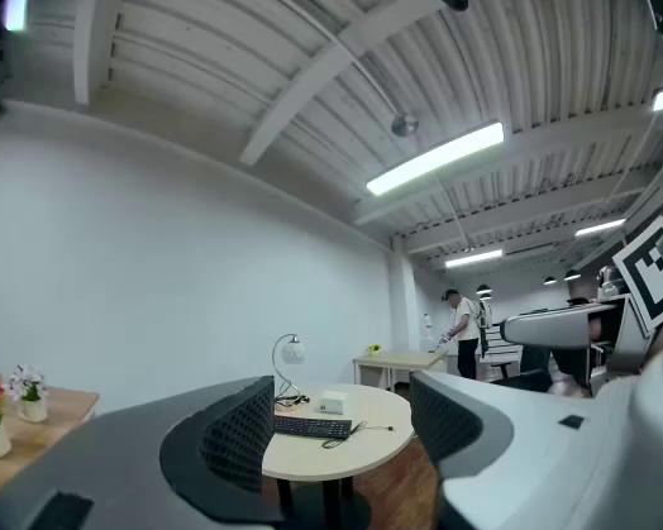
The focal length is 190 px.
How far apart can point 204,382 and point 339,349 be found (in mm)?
1542

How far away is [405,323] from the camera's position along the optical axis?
3.265m

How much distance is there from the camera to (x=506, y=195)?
2.399 metres

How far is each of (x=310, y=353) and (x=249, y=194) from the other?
5.750ft

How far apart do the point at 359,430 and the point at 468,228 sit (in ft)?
12.456

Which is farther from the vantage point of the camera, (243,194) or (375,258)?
(375,258)

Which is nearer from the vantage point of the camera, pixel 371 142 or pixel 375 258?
pixel 371 142

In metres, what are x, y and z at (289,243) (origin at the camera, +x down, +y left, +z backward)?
(-0.232, 0.454, -2.038)

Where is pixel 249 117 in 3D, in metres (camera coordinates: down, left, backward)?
(-1.331, 0.744, -1.445)

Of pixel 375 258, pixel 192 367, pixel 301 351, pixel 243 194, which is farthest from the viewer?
pixel 375 258

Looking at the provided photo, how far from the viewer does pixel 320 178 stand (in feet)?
7.830

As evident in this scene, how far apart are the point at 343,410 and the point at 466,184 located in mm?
3115

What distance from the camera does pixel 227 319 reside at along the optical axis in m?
1.414

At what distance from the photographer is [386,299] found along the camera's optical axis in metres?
3.395

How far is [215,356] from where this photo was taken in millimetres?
1275

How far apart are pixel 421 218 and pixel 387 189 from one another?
204.9 centimetres

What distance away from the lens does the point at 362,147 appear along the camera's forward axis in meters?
1.918

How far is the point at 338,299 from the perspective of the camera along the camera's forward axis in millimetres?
2431

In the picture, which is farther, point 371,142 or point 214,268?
point 371,142

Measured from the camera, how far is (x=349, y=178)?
2.415 m

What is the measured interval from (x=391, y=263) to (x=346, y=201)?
1.659 m

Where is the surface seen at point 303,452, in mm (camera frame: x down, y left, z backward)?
(620, 109, -471)

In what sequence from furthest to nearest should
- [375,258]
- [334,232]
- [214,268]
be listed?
[375,258]
[334,232]
[214,268]
